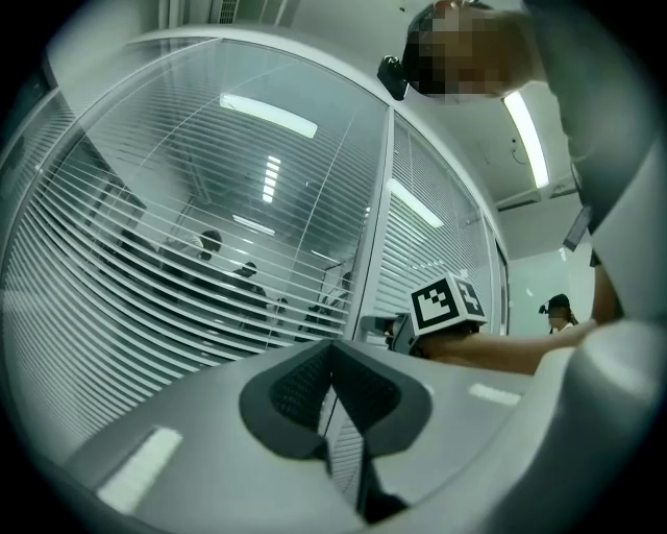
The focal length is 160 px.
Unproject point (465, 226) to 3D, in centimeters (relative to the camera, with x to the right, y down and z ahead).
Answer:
(84.5, -25.2, 82.9)

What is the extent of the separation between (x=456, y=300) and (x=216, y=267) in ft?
1.17

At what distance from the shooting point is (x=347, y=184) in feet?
1.36

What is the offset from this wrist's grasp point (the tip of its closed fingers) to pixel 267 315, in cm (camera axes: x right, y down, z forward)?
(-12.8, 3.6, 15.3)

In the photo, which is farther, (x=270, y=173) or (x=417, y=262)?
(x=417, y=262)

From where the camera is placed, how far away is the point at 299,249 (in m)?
0.32

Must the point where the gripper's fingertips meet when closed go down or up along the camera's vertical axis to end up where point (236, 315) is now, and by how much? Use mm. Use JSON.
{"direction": "down", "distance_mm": 33}

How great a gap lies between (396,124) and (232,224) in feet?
3.44

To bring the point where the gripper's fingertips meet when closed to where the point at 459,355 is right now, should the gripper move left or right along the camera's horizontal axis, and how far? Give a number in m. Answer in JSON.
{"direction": "right", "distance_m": 0.127}

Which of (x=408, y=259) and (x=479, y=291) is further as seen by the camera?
(x=479, y=291)

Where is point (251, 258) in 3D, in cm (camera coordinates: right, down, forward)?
(-15.4, -1.4, 27.3)

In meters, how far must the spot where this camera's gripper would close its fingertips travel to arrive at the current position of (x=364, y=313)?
0.23

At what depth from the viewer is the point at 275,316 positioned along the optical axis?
268mm

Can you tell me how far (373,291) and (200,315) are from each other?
1.126ft

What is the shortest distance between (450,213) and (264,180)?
3.020ft

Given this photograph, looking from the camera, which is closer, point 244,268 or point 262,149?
point 244,268

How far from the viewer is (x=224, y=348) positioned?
8.64 inches

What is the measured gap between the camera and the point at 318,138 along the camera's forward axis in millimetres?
403

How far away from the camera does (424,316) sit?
0.17 metres

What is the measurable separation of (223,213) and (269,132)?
268mm

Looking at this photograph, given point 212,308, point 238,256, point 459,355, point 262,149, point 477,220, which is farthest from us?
point 477,220

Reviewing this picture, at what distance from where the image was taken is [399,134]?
2.254ft

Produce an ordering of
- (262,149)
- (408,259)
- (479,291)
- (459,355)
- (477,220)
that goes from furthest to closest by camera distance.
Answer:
(477,220)
(479,291)
(408,259)
(262,149)
(459,355)

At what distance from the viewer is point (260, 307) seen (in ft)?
0.88

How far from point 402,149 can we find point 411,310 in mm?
818

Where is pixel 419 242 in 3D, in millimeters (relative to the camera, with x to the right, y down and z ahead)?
(306, -84, 523)

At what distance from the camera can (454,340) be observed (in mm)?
139
